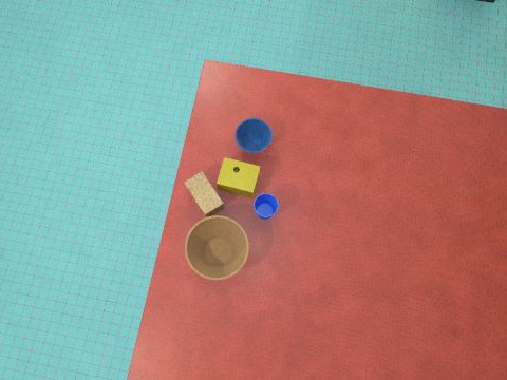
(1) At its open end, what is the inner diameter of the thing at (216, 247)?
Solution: approximately 13.5 cm
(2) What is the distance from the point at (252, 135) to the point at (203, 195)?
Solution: approximately 21.5 cm
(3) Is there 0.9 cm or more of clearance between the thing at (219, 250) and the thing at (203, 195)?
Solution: yes
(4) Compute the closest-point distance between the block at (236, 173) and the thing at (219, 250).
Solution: approximately 8.0 cm
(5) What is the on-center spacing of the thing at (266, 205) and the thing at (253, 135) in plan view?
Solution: approximately 18.5 cm
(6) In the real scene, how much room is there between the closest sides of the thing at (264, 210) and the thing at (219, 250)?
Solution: approximately 5.1 cm
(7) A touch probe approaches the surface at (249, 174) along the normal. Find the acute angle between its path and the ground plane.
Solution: approximately 90°
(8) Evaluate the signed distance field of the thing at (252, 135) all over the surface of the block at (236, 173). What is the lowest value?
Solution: approximately 3.1 cm
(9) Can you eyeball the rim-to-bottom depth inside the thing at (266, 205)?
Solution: approximately 6.5 cm
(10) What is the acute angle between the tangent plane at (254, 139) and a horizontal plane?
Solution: approximately 1°
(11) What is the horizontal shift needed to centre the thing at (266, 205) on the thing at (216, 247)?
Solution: approximately 15.0 cm
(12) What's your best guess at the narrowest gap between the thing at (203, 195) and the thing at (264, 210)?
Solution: approximately 7.3 cm
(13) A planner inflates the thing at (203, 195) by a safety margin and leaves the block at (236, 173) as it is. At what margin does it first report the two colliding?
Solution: approximately 1.2 cm
